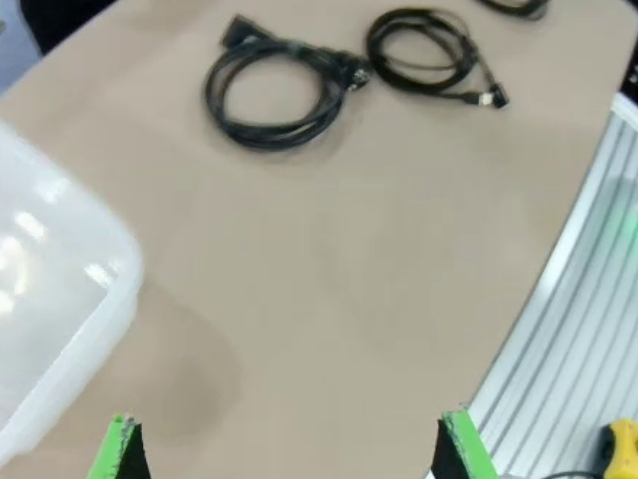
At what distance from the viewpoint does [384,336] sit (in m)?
0.462

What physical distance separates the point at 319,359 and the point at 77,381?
0.204m

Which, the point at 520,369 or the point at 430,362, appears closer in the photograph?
the point at 430,362

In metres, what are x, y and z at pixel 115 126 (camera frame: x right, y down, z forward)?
(-0.212, -0.122, 0.515)

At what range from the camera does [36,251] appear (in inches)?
17.42

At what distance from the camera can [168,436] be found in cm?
39.8

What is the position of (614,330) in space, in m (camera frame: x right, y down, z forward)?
(0.428, 0.121, 0.667)

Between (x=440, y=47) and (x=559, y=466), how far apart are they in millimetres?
553

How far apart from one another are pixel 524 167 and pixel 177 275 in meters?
0.397

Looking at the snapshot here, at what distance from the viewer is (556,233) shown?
540mm

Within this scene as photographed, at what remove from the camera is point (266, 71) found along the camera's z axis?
0.571 meters

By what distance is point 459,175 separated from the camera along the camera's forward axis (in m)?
0.548

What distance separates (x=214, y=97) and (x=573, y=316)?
541 millimetres

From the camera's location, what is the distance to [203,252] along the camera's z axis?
47.0cm

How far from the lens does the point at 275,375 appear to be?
0.433 metres

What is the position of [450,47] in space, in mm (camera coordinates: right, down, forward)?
(168, -247, 626)

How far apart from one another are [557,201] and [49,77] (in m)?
0.598

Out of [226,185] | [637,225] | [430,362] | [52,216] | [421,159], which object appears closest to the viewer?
[52,216]

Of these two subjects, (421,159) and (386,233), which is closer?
(386,233)

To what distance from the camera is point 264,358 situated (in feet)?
1.435

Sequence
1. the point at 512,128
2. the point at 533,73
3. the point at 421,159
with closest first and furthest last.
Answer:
the point at 421,159, the point at 512,128, the point at 533,73

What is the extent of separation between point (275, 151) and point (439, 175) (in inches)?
6.80
